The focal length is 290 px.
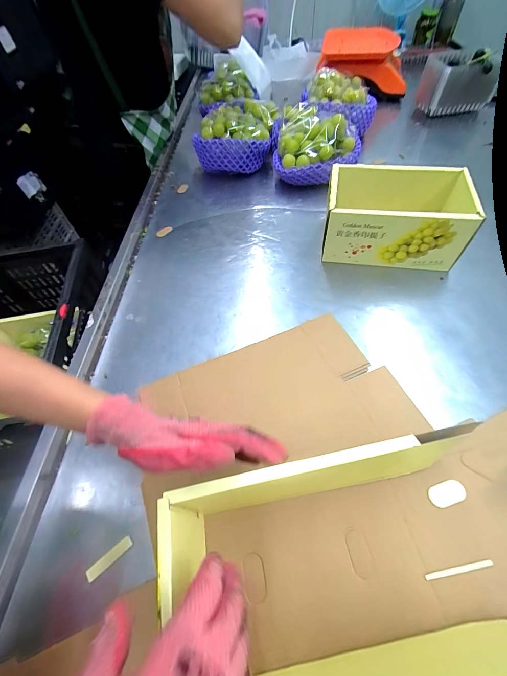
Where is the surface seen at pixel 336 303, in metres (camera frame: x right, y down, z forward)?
(0.142, -0.059, 0.499)

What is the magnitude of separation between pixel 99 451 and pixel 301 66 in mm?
1307

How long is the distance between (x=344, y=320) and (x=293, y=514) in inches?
11.49

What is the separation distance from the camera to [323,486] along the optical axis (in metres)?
0.324

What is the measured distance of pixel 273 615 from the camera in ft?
0.893

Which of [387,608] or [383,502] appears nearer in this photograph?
[387,608]

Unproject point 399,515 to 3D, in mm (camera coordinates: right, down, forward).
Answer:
(155, 188, 308)

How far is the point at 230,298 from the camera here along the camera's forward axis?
52.2 cm

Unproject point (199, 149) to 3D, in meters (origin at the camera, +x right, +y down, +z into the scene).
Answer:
(-0.134, -0.462, 0.712)

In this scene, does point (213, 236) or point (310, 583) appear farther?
point (213, 236)

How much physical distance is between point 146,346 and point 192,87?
3.533 ft

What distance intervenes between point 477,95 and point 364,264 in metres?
0.756

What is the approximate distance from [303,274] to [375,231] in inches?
5.39

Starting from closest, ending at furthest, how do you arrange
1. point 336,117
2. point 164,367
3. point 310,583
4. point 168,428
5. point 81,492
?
1. point 168,428
2. point 310,583
3. point 81,492
4. point 164,367
5. point 336,117

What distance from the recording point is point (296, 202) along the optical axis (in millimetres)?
664

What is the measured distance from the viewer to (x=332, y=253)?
20.97 inches

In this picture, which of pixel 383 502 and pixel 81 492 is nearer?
pixel 383 502

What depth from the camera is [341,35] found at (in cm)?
84.0

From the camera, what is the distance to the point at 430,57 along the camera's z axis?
80.9 cm

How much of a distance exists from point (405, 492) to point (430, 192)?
522 millimetres

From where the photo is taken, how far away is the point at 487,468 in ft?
1.062

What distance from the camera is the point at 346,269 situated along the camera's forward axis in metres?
0.545

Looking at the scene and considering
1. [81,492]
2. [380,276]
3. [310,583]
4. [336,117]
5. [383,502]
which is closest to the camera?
[310,583]
